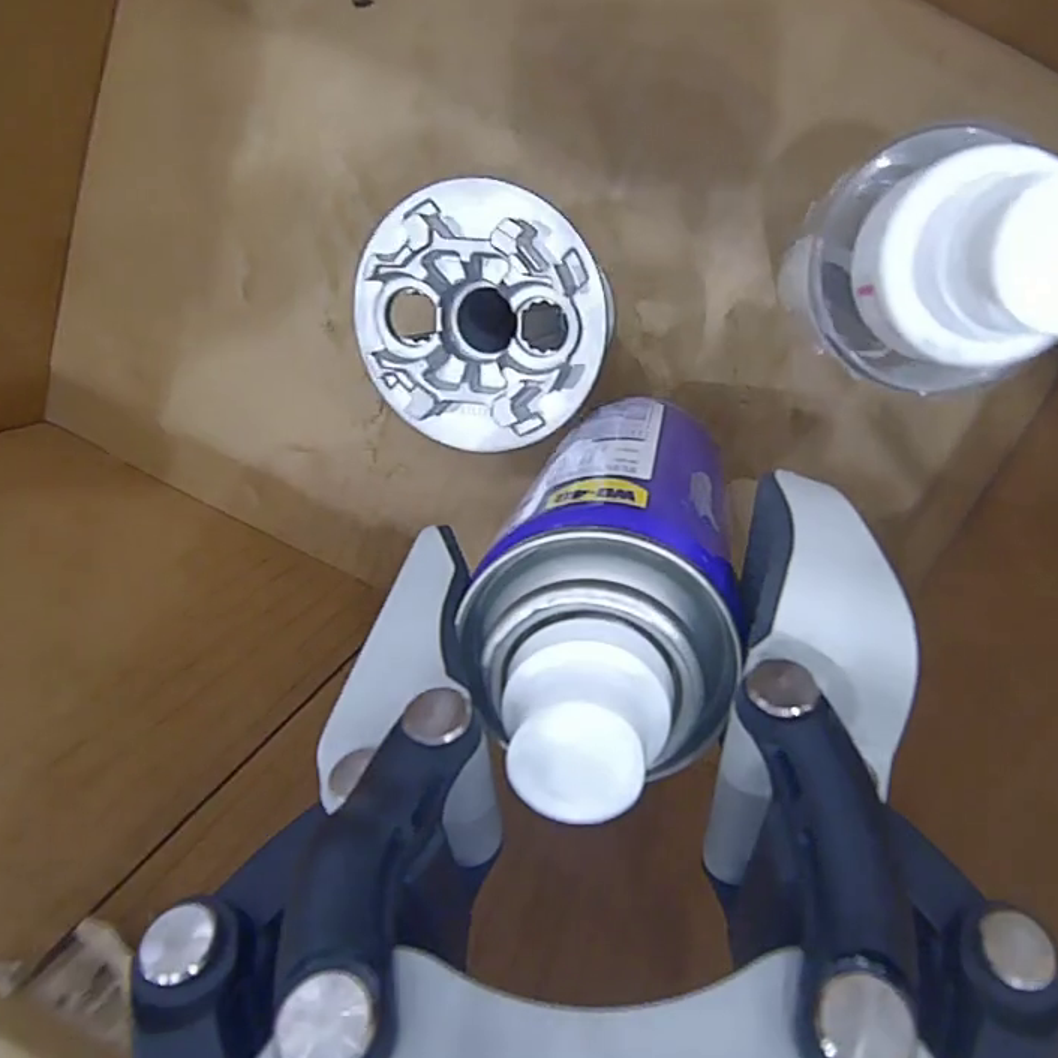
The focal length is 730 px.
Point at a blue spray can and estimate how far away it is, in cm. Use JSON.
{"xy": [601, 630], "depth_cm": 9.2}
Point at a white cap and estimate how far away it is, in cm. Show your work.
Position in the image: (588, 690)
Endpoints: (587, 618), (587, 823)
Apparent size = 823 - 618 = 205 px
True size ≈ 2.4 cm
Distance from the camera = focal length · true size / apparent size = 730 · 2.4 / 205 = 8.5 cm
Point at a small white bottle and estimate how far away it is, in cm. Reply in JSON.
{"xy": [1034, 267], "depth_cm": 6.5}
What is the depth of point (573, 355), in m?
0.169
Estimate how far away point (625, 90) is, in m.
0.193
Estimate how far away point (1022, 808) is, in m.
0.135
